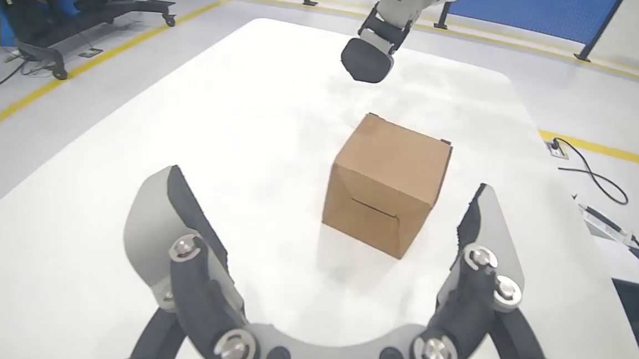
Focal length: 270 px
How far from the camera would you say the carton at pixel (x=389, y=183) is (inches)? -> Its depth is about 8 inches.
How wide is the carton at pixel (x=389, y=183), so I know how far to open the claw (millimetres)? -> About 79 millimetres.
